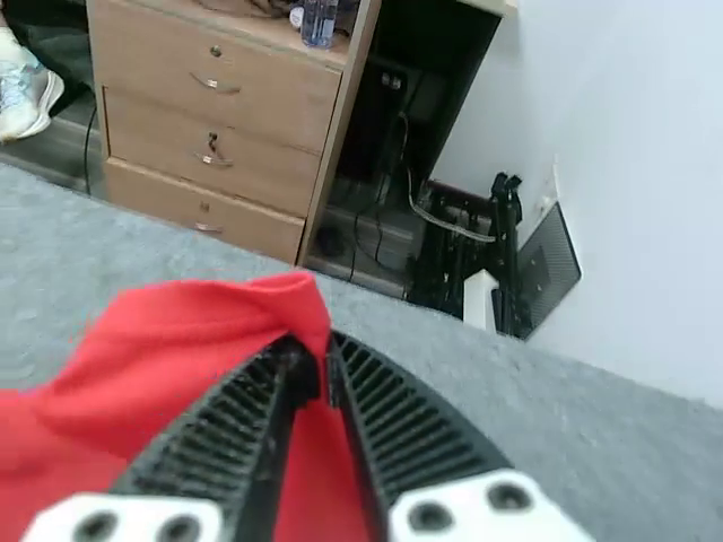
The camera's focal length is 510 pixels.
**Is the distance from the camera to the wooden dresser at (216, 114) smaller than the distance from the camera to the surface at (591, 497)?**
Nope.

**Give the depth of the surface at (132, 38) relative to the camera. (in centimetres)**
Approx. 99.1 centimetres.

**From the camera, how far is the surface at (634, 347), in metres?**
Approx. 0.793 metres.

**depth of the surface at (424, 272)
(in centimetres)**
Approx. 131.3 centimetres.

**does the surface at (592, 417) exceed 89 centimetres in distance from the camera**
Nope.

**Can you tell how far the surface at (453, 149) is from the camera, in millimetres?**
Approx. 1420 millimetres.

